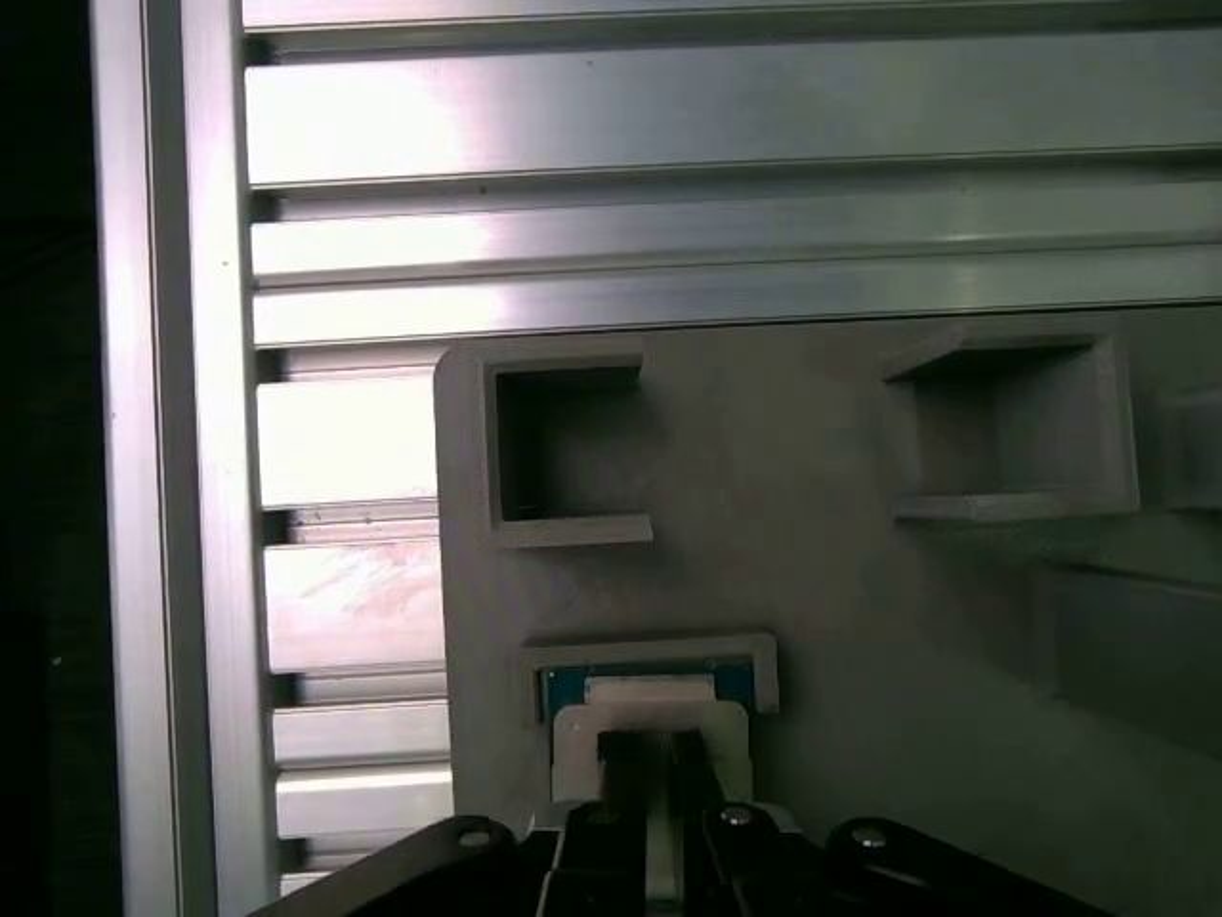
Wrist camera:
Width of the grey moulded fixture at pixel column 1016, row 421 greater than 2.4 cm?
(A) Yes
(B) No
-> A
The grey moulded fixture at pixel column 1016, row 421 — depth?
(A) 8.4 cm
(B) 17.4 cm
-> B
